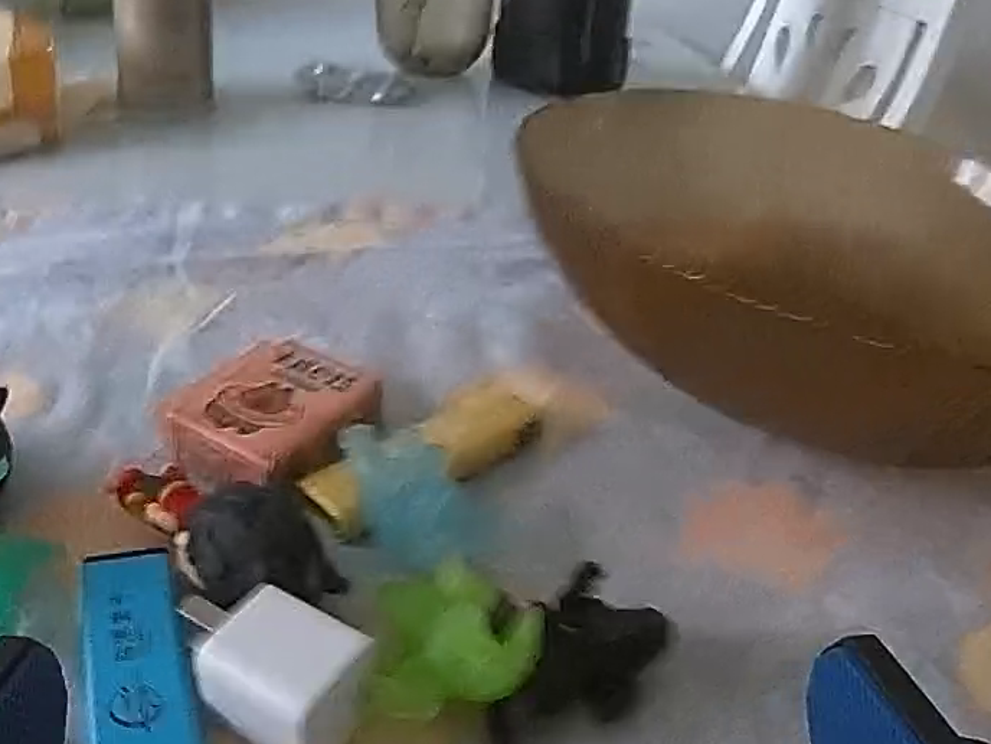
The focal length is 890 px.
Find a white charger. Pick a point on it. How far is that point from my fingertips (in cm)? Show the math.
Where the fingertips would meet: pixel (436, 634), depth ~ 12.9 cm
White charger: pixel (280, 671), depth ~ 16.6 cm
Ahead = object depth - fingertip depth = 16.6 - 12.9 = 3.7 cm
Right of the fingertips ~ -3.0 cm
Down from the fingertips ~ 1.8 cm
Straight-line distance = sqrt(ahead**2 + right**2 + down**2) = sqrt(3.7**2 + (-3.0)**2 + 1.8**2) = 5.1 cm
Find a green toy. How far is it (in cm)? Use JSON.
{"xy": [457, 638], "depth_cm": 17.4}
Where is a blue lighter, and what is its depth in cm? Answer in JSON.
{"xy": [144, 728], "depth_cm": 16.7}
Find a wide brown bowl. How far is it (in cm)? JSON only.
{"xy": [833, 280], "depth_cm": 38.2}
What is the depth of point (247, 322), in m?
0.332
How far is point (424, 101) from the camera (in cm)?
61.8
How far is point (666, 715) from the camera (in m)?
0.190
